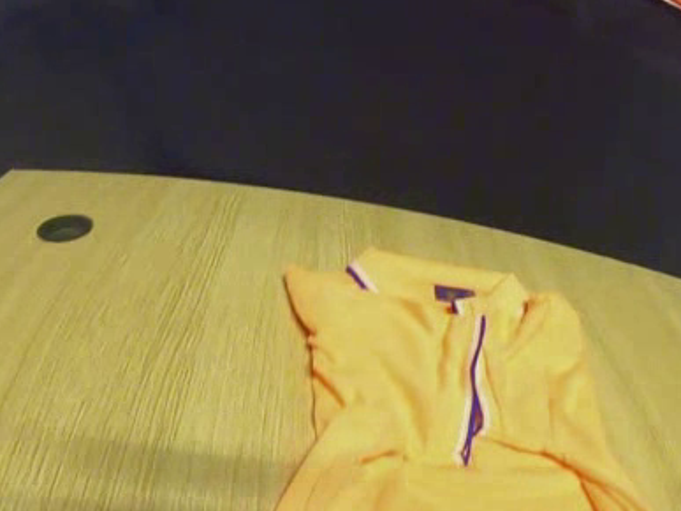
Compute the depth of point (80, 466) in camera coordinates. [centimetres]

29.0 cm

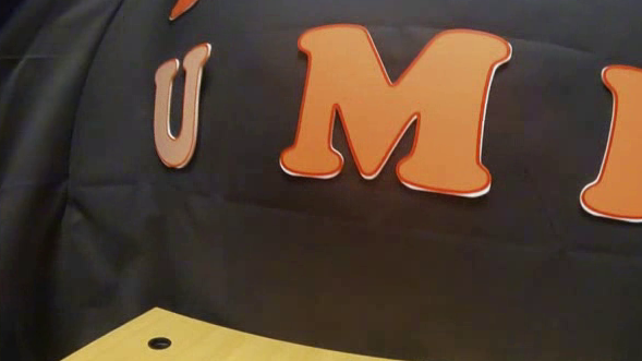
Compute the depth of point (279, 265) in camera coordinates. [centimetres]

66.0 cm

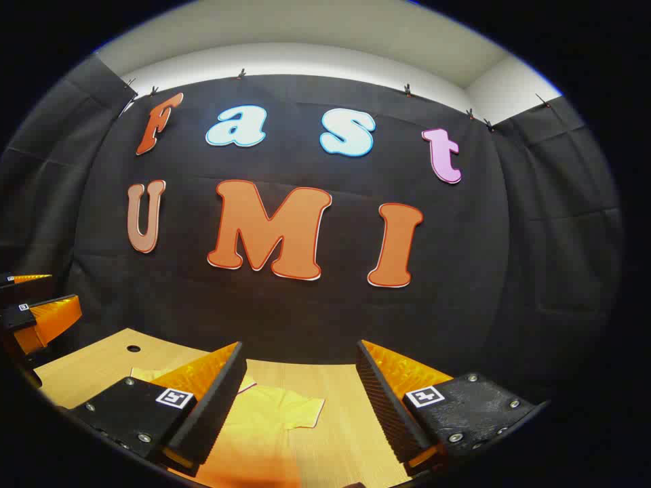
Compute the depth of point (298, 362) in camera coordinates. [centimetres]

67.1 cm

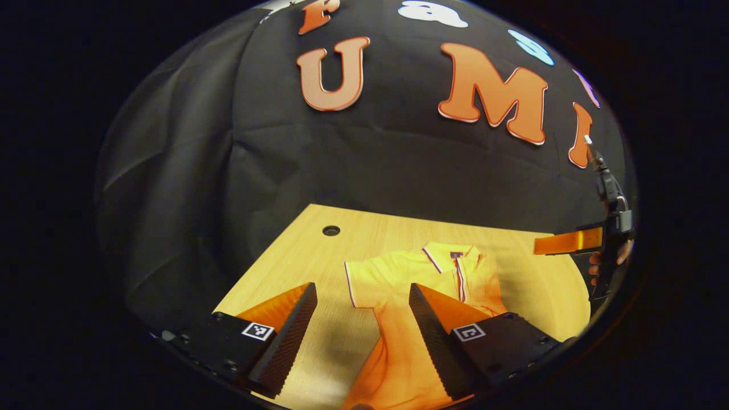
Compute the depth of point (498, 206) in camera coordinates. [centimetres]

50.4 cm

